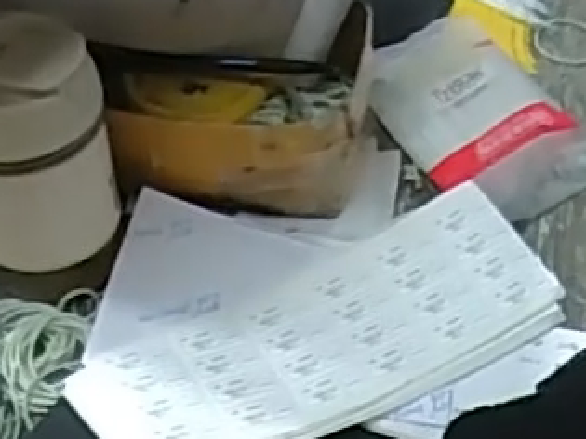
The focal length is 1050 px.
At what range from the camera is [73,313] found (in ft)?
1.973

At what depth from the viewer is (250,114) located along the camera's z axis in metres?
0.649

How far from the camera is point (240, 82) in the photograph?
0.661 m

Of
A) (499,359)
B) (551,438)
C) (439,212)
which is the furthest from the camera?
(439,212)

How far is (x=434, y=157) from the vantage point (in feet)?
2.210

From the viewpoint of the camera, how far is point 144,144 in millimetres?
609

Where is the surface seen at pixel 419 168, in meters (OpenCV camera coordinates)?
(0.082, -0.033, 0.671)

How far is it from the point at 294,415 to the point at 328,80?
0.233 meters

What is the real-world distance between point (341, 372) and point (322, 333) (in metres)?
0.030

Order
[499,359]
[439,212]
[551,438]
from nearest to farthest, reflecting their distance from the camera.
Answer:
1. [551,438]
2. [499,359]
3. [439,212]

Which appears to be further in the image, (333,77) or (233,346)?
(333,77)

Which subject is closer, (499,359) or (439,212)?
(499,359)

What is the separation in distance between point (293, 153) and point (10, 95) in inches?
6.51

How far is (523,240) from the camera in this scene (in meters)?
0.621

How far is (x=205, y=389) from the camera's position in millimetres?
547

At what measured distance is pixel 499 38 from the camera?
75.2 centimetres

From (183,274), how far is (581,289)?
0.772ft

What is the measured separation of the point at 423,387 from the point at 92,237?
198mm

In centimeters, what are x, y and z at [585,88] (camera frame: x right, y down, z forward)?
(20.6, -9.2, 72.4)

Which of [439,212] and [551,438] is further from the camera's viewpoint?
[439,212]

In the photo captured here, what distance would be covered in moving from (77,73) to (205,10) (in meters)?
0.121

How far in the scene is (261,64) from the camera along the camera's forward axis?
0.669m

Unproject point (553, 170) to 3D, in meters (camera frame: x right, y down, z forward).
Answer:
(0.167, -0.032, 0.662)
